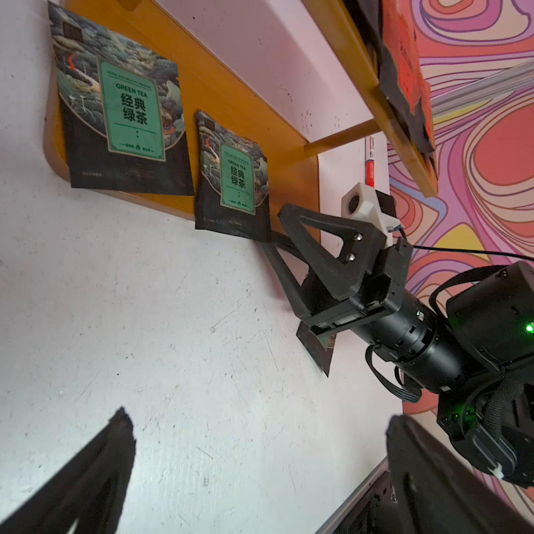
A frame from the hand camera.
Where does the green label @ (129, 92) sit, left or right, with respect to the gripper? Easy: left.
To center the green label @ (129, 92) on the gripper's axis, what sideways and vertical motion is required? You'd move 7.9 centimeters left and 9.3 centimeters up.
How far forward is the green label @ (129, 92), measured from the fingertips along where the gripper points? About 14.4 centimeters, forward only.
